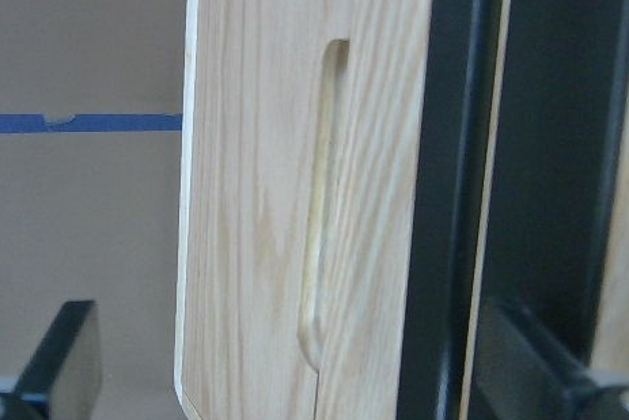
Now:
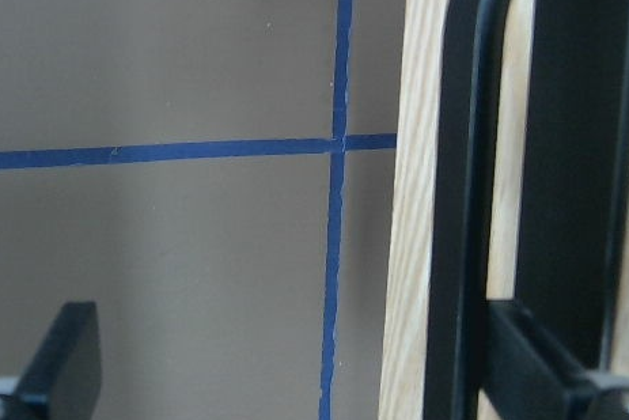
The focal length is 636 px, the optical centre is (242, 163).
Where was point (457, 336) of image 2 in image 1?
moved
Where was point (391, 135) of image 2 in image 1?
[6, 116]
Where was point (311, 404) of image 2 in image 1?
out of view
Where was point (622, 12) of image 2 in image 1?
moved
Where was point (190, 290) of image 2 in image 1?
out of view
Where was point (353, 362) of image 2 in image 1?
out of view
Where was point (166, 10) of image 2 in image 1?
out of view
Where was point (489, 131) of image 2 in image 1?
moved
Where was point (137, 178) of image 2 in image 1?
out of view
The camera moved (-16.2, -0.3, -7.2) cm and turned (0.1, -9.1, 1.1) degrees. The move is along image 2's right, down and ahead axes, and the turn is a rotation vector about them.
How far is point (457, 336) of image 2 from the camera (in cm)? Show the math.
In image 1: it moved, so can't triangulate
Estimated depth ≈ 13.5 cm
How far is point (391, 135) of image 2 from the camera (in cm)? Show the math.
In image 1: (6, 116)
Lens distortion: small
Corrected for the turn = (6, 116) rotated by (-0.1, 9.1, -1.1) degrees = (115, 123)
Disparity in x = 115 − 391 = -276 px
Pixels from centre = 115 − 242 = -127 px
Depth = (focal length × move right − pixels from centre × move ahead) ÷ disparity = (636 × (-16.2) − (-127) × (-7.2)) ÷ (-276) = (-10303.2 − 914.4) ÷ (-276) = -11217.6 ÷ (-276) = 40.6 cm
